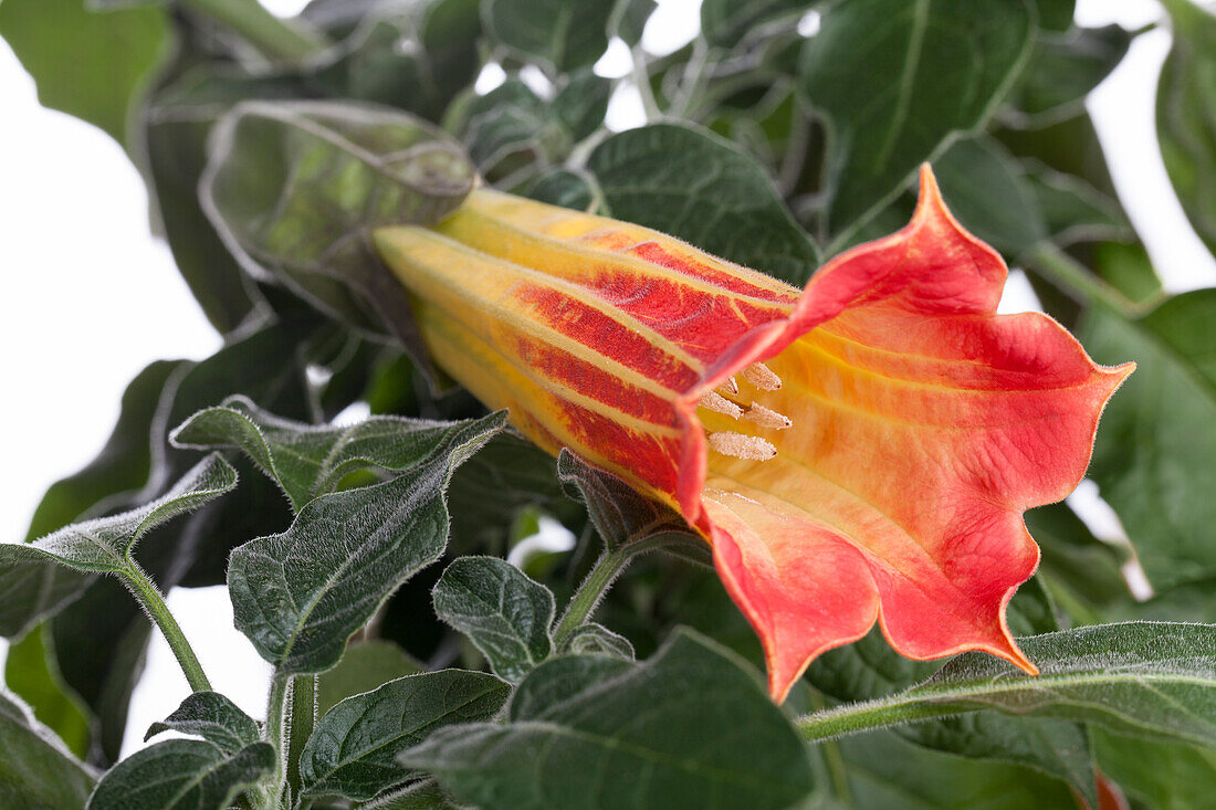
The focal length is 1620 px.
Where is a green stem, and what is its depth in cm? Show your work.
Location: (301, 725)
Endpoints: (292, 793), (306, 675)
Size in the image = √((306 − 292)² + (793 − 675)²) = 119 px
Real size ≈ 2.2 cm
Distance from the camera = focal length × real size ÷ size in the image = 1620 × 2.2 ÷ 119 = 29.9 cm
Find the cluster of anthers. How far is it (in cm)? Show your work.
Location: (745, 412)
Endpoints: (741, 458), (753, 363)
Size in the image = √((753 − 741)² + (458 − 363)²) = 96 px
Real size ≈ 1.9 cm
Distance from the camera = focal length × real size ÷ size in the image = 1620 × 1.9 ÷ 96 = 32.1 cm
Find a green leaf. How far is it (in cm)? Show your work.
Location: (306, 445)
Endpoints: (170, 435), (426, 452)
Size in the image = √((426 − 170)² + (452 − 435)²) = 257 px
Real size ≈ 5.1 cm
Distance from the camera = focal length × real size ÷ size in the image = 1620 × 5.1 ÷ 257 = 32.1 cm
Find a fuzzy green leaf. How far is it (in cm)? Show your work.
Location: (347, 556)
Endpoints: (252, 641), (505, 414)
Size in the image = √((505 − 252)² + (641 − 414)²) = 340 px
Real size ≈ 6.0 cm
Distance from the camera = focal length × real size ÷ size in the image = 1620 × 6.0 ÷ 340 = 28.6 cm
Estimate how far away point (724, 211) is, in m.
0.382
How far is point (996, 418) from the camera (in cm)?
29.4
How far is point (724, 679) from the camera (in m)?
0.239
